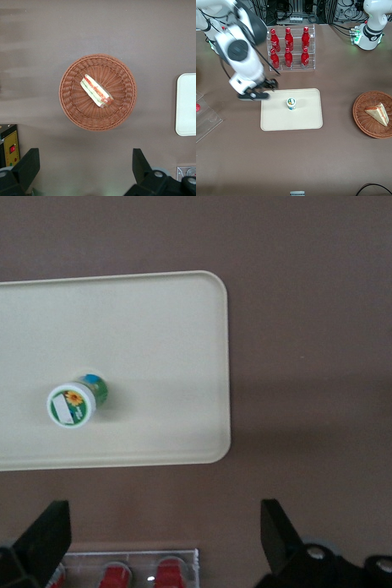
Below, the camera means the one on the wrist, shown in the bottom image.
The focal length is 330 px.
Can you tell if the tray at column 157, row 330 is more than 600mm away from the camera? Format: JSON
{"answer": false}
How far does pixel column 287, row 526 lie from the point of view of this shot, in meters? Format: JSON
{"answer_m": 0.114}
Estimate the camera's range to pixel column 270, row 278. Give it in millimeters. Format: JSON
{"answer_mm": 420}
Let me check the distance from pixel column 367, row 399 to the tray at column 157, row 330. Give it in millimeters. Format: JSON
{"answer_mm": 307}
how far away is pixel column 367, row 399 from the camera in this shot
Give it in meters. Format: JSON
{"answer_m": 0.461}
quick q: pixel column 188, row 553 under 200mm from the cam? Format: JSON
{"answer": false}
